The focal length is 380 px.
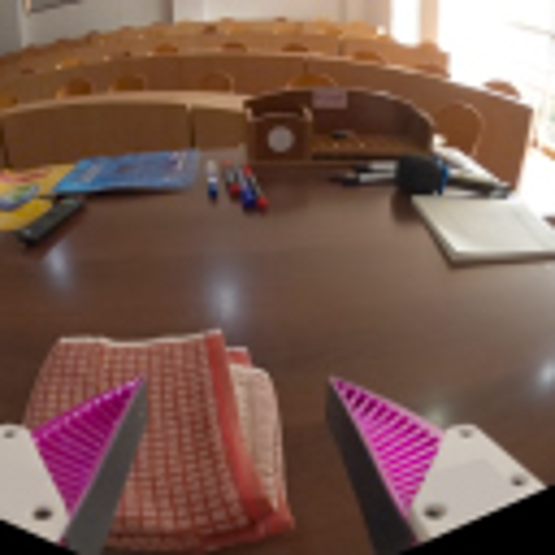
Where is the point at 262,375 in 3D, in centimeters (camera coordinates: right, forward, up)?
(-1.2, 32.5, -8.6)

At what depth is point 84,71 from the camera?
301.0 cm

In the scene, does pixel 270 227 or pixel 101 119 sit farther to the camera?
pixel 101 119

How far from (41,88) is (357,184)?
3.95 m

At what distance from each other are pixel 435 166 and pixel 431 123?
167 millimetres

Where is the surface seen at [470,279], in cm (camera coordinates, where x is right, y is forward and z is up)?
(25.9, 46.1, -0.8)

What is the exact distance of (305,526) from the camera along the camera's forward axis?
0.759ft

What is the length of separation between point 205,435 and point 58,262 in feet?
1.16

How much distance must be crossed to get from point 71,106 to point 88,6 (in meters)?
5.17

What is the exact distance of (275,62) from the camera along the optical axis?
106.26 inches

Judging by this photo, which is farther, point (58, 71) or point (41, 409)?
point (58, 71)

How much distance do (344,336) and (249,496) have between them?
21.4 centimetres

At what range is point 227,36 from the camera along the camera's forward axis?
3.59 meters

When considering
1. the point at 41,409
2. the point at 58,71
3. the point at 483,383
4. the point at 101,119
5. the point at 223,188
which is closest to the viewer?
the point at 41,409

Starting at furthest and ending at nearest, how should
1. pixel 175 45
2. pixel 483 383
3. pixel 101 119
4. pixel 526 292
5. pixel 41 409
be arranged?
1. pixel 175 45
2. pixel 101 119
3. pixel 526 292
4. pixel 483 383
5. pixel 41 409

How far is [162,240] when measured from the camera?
51.5 centimetres

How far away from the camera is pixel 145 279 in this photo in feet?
1.46

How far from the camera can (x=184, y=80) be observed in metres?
2.95

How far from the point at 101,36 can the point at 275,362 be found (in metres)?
6.33

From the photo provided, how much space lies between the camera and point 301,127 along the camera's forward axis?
2.247ft

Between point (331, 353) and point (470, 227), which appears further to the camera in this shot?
point (470, 227)

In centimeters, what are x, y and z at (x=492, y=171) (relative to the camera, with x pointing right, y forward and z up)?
(159.9, 238.2, 72.7)

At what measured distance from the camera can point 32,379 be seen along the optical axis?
1.022ft
